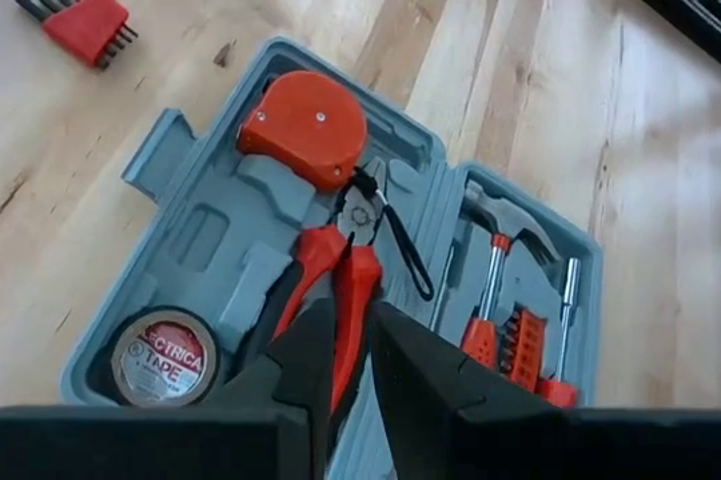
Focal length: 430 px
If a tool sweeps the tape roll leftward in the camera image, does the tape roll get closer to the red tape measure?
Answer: no
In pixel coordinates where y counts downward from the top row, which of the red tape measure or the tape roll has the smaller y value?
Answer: the red tape measure
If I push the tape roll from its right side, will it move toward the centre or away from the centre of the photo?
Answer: away from the centre
